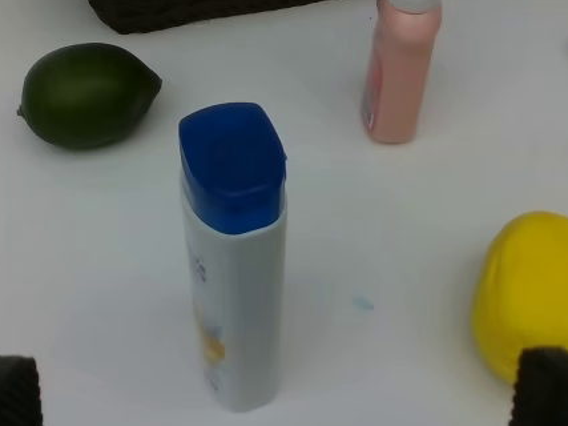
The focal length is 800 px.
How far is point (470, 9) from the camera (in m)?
0.561
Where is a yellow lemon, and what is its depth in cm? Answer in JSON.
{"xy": [543, 289], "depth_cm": 36.2}
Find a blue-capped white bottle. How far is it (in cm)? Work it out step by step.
Position in the image: (237, 256)
Edge pixels: (189, 259), (283, 255)
Apparent size = √((283 − 189)² + (259 − 255)²) = 94 px
True size ≈ 3.4 cm
Depth = focal length × true size ÷ apparent size = 800 × 3.4 ÷ 94 = 28.9 cm
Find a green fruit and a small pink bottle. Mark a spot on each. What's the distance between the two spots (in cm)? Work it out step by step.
Green fruit: pixel (89, 93), depth ≈ 44.7 cm
Small pink bottle: pixel (402, 59), depth ≈ 43.0 cm
Offset in the image plane ≈ 17.1 cm
Depth offset = 44.7 − 43.0 = 1.7 cm
Total distance = √(offset in the image plane² + depth offset²) = √(17.1² + 1.7²) = 17.2 cm
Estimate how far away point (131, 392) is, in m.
0.393
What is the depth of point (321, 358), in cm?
40.5
